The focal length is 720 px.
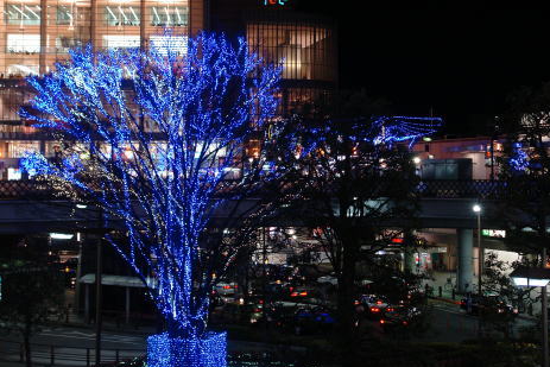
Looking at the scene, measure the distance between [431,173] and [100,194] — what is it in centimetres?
2484

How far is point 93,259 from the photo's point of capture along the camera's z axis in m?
43.9

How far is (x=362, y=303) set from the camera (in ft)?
64.9

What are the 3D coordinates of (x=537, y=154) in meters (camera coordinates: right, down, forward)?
(7.02, -0.76, 19.24)

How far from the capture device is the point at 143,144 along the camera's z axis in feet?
73.4

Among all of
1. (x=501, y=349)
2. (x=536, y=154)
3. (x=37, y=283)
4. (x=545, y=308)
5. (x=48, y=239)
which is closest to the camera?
(x=545, y=308)

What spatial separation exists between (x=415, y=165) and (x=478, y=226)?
53.1 feet

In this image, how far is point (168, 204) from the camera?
69.0 feet

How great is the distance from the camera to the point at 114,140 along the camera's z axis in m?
22.2

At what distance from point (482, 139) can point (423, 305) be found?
53917 millimetres

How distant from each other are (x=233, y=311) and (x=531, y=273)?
32.6 metres

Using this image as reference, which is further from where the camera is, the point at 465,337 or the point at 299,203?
the point at 465,337

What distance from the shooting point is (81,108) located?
26.7 metres

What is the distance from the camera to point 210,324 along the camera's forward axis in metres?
37.9

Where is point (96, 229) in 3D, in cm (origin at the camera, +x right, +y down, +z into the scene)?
(-405, 105, 1631)

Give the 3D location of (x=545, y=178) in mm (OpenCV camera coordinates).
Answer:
(6921, -122, 18400)

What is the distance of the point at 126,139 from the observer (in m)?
24.0

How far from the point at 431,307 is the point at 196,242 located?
7.00 metres

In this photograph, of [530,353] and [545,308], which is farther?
[530,353]

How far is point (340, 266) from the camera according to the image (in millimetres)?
20365

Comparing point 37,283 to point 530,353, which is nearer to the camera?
point 530,353

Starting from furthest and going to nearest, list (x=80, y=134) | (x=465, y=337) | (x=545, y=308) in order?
(x=465, y=337), (x=80, y=134), (x=545, y=308)

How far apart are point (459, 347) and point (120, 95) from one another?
51.5ft
